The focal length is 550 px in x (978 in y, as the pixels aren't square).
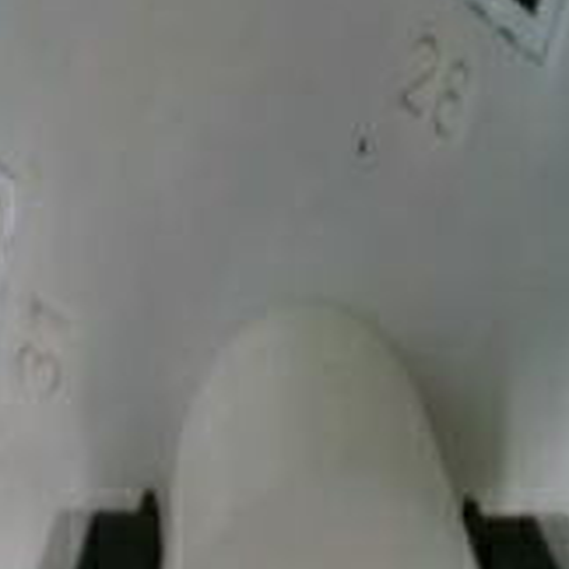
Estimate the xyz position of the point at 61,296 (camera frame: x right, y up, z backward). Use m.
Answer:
(-0.032, -0.001, -0.080)

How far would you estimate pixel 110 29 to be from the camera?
0.246 ft

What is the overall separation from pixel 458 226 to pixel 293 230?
23 mm

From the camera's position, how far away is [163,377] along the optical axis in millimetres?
80

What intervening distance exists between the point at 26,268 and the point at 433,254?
5.8cm

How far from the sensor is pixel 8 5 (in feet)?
0.24

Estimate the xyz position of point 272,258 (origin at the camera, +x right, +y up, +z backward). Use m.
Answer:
(-0.002, 0.002, -0.078)

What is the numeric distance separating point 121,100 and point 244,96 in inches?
0.68

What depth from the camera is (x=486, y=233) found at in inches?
3.10

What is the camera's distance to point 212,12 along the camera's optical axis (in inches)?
2.94

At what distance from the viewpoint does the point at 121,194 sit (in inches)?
3.13

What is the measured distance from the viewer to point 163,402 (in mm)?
80

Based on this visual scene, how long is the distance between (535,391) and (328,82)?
4.0cm

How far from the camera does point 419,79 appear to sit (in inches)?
3.04

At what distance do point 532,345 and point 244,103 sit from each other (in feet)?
0.15

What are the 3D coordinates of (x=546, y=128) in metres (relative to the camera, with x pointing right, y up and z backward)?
(0.037, 0.013, -0.080)

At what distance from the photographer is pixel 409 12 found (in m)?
0.08
